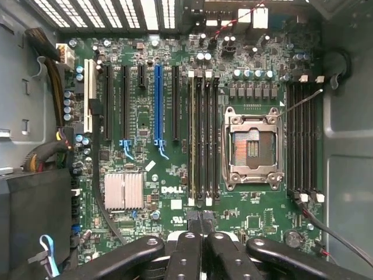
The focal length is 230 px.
- Say how far the small heatsink seen at <124, 191> is from the open processor socket seen at <251, 148>.
- 164 mm
- how far apart the motherboard seen at <175, 176> and the spot at pixel <129, 105>
- 102 mm
- Find the depth of the small heatsink seen at <124, 191>.
- 273 mm
